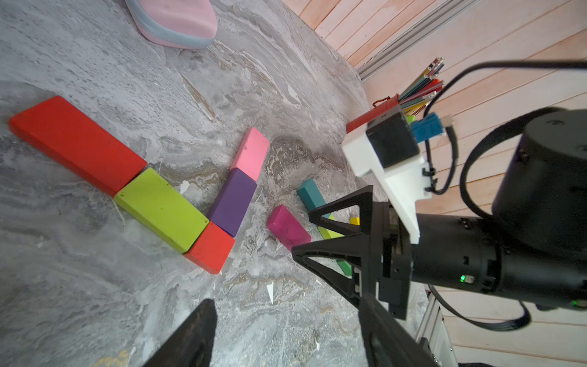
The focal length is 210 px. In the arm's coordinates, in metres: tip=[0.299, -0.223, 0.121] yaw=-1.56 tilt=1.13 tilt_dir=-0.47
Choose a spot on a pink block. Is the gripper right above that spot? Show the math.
Pink block: pixel (251, 153)
Where the gripper would land: (195, 301)
Error right in the picture ~ 0.028 m
Error up in the picture ~ 0.137 m
Picture right, in the arm's axes = (cos(yaw), sin(yaw)) = (cos(-1.56), sin(-1.56)) = (0.011, -1.000)
Picture up, in the arm's axes = (-sin(yaw), cos(yaw)) = (1.000, 0.011)
Move = error right * picture right + error up * picture up = 0.028 * (0.011, -1.000) + 0.137 * (1.000, 0.011) = (0.137, -0.026) m
Target = tip + move = (0.299, -0.223) + (0.137, -0.026) = (0.436, -0.249) m
Distance to move = sqrt(0.137**2 + (-0.026)**2) = 0.139 m
Lined up (within 0.02 m)? 0.139 >= 0.02, so no
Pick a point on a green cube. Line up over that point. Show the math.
Green cube: pixel (147, 198)
Where the gripper would land: (195, 301)
Error right in the picture ~ -0.053 m
Error up in the picture ~ 0.063 m
Picture right, in the arm's axes = (cos(yaw), sin(yaw)) = (cos(-1.56), sin(-1.56)) = (0.011, -1.000)
Picture up, in the arm's axes = (-sin(yaw), cos(yaw)) = (1.000, 0.011)
Move = error right * picture right + error up * picture up = -0.053 * (0.011, -1.000) + 0.063 * (1.000, 0.011) = (0.062, 0.054) m
Target = tip + move = (0.299, -0.223) + (0.062, 0.054) = (0.361, -0.169) m
Distance to move = sqrt(0.062**2 + 0.054**2) = 0.082 m
Lined up to begin with (within 0.02 m)? 0.082 >= 0.02, so no
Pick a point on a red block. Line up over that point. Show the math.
Red block: pixel (53, 126)
Where the gripper would land: (195, 301)
Error right in the picture ~ -0.110 m
Error up in the picture ~ 0.089 m
Picture right, in the arm's axes = (cos(yaw), sin(yaw)) = (cos(-1.56), sin(-1.56)) = (0.011, -1.000)
Picture up, in the arm's axes = (-sin(yaw), cos(yaw)) = (1.000, 0.011)
Move = error right * picture right + error up * picture up = -0.110 * (0.011, -1.000) + 0.089 * (1.000, 0.011) = (0.088, 0.111) m
Target = tip + move = (0.299, -0.223) + (0.088, 0.111) = (0.387, -0.112) m
Distance to move = sqrt(0.088**2 + 0.111**2) = 0.142 m
Lined up to begin with (within 0.02 m)? 0.142 >= 0.02, so no
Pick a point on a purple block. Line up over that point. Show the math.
Purple block: pixel (229, 208)
Where the gripper would land: (195, 301)
Error right in the picture ~ 0.011 m
Error up in the picture ~ 0.072 m
Picture right, in the arm's axes = (cos(yaw), sin(yaw)) = (cos(-1.56), sin(-1.56)) = (0.011, -1.000)
Picture up, in the arm's axes = (-sin(yaw), cos(yaw)) = (1.000, 0.011)
Move = error right * picture right + error up * picture up = 0.011 * (0.011, -1.000) + 0.072 * (1.000, 0.011) = (0.072, -0.010) m
Target = tip + move = (0.299, -0.223) + (0.072, -0.010) = (0.371, -0.233) m
Distance to move = sqrt(0.072**2 + (-0.010)**2) = 0.073 m
Lined up to begin with (within 0.02 m)? 0.073 >= 0.02, so no
